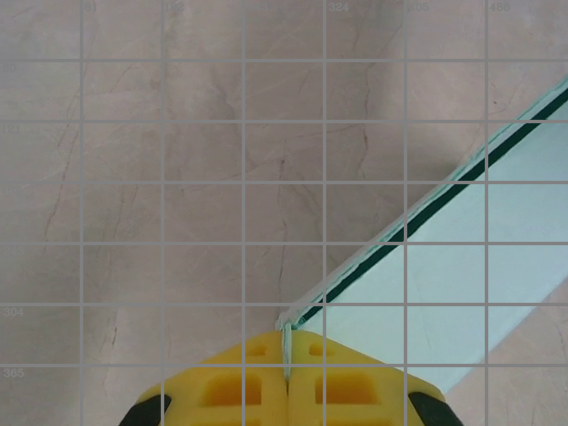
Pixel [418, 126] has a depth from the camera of 23.7 centimeters.
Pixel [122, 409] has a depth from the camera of 18.1 centimeters.
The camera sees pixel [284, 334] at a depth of 8.6 centimeters.
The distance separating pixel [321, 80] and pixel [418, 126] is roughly 6.8 centimeters.
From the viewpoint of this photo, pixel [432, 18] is 25.4 centimeters away.
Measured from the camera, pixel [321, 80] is 23.0 centimeters away.
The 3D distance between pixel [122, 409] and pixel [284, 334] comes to 13.9 centimeters.
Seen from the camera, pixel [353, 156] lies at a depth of 22.6 centimeters.
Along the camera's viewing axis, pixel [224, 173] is 20.9 centimeters out.
